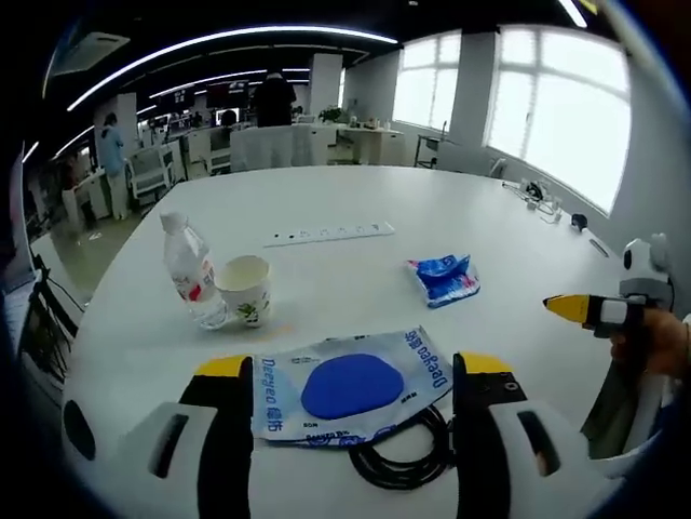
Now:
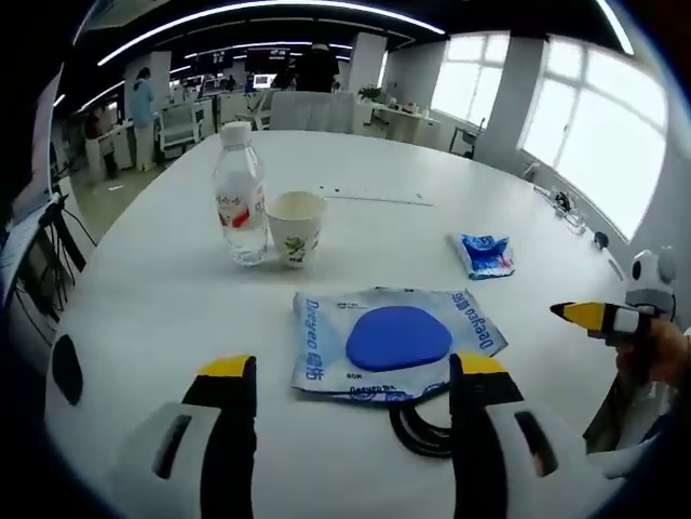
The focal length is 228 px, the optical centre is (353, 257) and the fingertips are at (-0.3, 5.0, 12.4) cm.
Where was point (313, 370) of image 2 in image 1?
[274, 422]
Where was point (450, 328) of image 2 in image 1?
[402, 370]
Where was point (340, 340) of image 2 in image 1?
[296, 393]
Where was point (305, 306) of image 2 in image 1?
[261, 366]
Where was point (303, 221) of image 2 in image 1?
[247, 289]
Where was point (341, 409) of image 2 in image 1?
[304, 453]
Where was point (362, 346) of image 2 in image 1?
[316, 397]
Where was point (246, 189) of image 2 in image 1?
[193, 268]
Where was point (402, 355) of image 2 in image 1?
[354, 402]
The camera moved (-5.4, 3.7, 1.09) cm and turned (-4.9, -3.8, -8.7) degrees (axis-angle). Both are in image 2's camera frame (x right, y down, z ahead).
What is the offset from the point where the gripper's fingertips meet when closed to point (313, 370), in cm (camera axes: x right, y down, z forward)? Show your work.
Same point in image 1: (274, 422)
Lens distortion: too large to triangulate
Depth ≈ 17.7 cm
Right of the camera ≈ -3.4 cm
Down from the camera ≈ 9.7 cm
From the fingertips = (right, down, depth) − fingertips = (-3.4, 9.7, 17.7) − (-0.3, 5.0, 12.4) = (-3.1, 4.7, 5.3) cm
If I closed now, would that point be between the fingertips? no
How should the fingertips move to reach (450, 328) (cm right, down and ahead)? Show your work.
Same point in image 1: (402, 370)
Lens distortion: too large to triangulate
Depth ≈ 22.8 cm
Right of the camera ≈ 10.9 cm
Down from the camera ≈ 7.9 cm
From the fingertips = (right, down, depth) − fingertips = (10.9, 7.9, 22.8) − (-0.3, 5.0, 12.4) = (11.2, 2.9, 10.4) cm
If I closed now, would that point be between the fingertips? no
